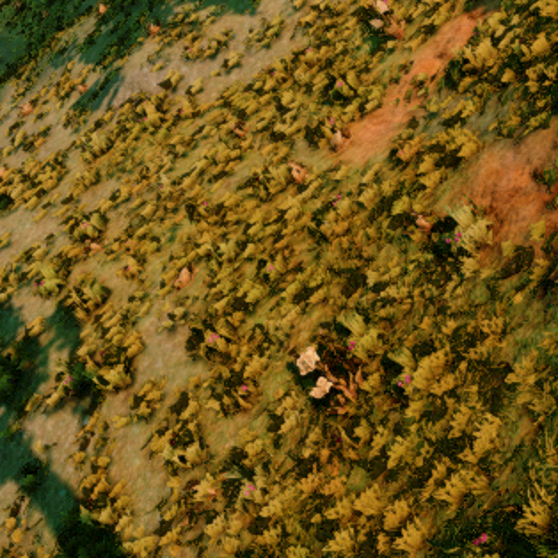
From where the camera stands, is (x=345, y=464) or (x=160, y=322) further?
(x=160, y=322)

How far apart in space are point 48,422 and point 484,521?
6.72 metres

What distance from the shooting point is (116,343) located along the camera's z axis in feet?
27.5

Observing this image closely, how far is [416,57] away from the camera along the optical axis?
368 inches

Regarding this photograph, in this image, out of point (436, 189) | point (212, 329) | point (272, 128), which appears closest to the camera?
point (436, 189)

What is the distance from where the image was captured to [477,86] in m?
7.16

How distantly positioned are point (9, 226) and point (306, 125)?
6.94 m

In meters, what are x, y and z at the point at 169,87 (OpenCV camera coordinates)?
(-2.40, -4.24, 13.36)

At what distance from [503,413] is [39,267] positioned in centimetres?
837

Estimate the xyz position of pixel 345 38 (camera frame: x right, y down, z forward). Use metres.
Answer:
(1.34, -4.66, 11.39)

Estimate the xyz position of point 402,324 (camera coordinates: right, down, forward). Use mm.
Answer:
(1243, 464, 5567)

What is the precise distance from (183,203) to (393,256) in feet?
16.2

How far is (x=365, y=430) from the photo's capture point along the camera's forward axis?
4.95 m

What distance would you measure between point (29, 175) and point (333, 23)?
768 centimetres

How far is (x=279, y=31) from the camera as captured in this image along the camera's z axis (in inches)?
493

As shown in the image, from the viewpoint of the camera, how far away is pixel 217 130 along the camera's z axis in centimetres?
1123

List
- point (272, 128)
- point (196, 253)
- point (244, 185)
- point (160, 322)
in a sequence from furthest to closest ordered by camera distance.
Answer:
1. point (272, 128)
2. point (244, 185)
3. point (196, 253)
4. point (160, 322)

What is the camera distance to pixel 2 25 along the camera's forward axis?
76.6 ft

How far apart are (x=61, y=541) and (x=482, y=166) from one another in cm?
665

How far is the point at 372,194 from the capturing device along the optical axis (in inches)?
289

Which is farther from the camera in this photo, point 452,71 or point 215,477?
point 452,71

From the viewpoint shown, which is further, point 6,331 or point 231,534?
point 6,331

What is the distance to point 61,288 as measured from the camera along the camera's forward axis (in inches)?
398
